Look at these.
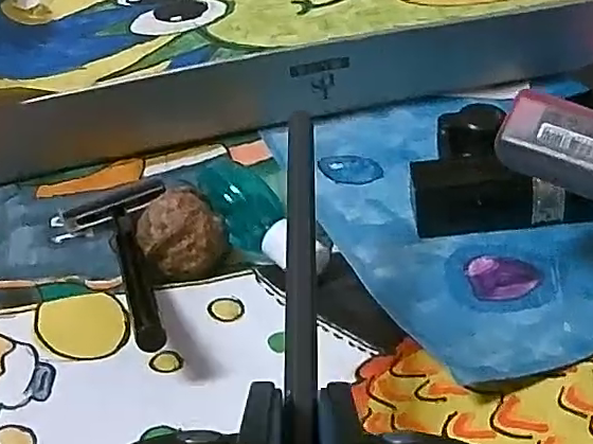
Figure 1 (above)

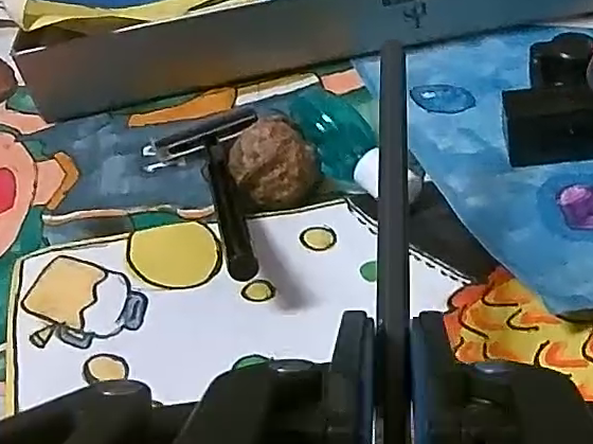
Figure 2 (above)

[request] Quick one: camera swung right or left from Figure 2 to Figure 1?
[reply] Right.
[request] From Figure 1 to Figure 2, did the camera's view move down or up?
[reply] Down.
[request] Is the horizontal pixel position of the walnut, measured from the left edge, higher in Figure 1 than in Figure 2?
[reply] No.
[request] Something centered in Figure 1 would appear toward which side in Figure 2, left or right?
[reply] Right.
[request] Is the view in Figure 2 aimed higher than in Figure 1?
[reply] No.
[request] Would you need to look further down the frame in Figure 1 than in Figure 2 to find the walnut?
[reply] Yes.
